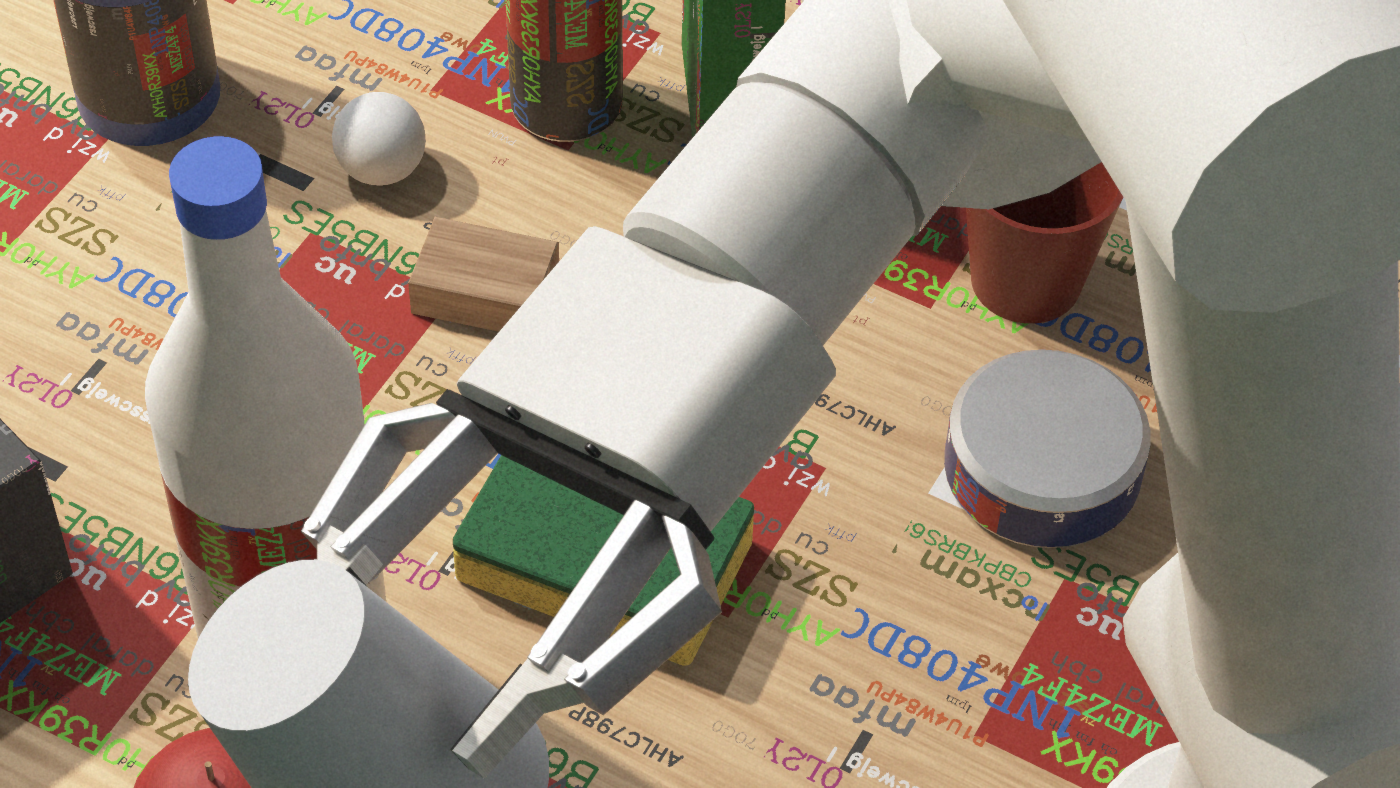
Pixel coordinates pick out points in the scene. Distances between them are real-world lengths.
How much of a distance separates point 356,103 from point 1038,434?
34.7 cm

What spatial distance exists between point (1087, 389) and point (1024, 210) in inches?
4.52

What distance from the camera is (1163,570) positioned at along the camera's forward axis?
985 millimetres

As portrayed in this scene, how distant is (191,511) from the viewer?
103.9cm

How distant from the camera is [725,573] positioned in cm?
118.1

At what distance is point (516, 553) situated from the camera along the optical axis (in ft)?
3.857

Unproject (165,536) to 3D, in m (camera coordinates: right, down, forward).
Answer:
(-0.225, 0.060, 1.212)

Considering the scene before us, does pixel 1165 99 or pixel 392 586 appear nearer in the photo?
pixel 1165 99

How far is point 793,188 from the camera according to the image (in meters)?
0.793

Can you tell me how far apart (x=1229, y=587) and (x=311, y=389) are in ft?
1.087

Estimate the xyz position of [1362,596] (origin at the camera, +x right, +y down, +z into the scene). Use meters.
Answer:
(0.200, 0.061, 0.869)

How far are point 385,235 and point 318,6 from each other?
0.151 m

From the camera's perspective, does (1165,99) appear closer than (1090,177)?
Yes

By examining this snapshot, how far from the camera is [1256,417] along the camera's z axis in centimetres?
77.0

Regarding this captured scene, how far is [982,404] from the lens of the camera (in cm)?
121.9

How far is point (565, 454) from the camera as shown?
0.791 meters

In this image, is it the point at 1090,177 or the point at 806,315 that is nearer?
the point at 806,315
